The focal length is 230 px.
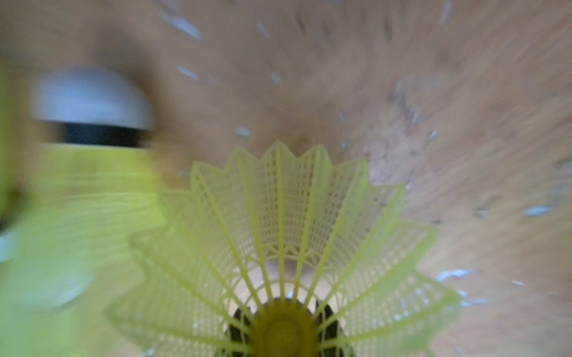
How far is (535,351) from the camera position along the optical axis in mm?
121

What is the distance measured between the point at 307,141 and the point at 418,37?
47mm

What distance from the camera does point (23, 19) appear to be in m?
0.081

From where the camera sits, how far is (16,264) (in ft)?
0.283

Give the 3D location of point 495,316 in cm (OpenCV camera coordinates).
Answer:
(10.0, 6.2, 11.4)

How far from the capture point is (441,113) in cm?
8.6

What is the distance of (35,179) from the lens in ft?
0.314

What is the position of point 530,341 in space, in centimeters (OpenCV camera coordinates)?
(12.1, 7.6, 11.8)

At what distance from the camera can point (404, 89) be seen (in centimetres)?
8.4

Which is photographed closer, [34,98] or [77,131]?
[77,131]

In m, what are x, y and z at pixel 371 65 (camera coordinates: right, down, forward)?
(0.029, -0.036, 0.082)

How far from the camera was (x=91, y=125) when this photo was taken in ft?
0.224

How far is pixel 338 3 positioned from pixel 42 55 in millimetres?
110

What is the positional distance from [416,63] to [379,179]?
0.039 metres

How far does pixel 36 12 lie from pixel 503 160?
0.584ft

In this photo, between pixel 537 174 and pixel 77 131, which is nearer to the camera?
pixel 77 131

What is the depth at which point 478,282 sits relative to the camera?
0.108m

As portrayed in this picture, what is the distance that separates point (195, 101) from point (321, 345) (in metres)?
0.092

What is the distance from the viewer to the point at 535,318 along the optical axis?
114 mm

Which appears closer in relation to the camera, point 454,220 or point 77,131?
point 77,131
